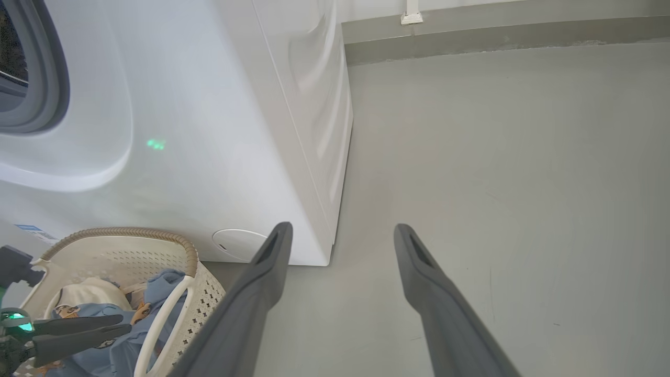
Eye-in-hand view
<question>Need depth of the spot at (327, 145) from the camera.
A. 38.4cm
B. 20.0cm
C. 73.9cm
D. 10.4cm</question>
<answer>A.</answer>
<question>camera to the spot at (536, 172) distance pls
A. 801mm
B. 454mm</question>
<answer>B.</answer>
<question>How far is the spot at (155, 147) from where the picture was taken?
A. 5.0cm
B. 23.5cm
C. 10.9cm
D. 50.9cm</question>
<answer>B.</answer>
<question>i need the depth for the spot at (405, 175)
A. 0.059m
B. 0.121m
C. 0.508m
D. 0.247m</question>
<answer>C.</answer>
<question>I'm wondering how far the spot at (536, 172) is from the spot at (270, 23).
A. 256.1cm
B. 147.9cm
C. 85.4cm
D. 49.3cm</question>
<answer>D.</answer>
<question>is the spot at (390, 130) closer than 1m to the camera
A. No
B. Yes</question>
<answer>B.</answer>
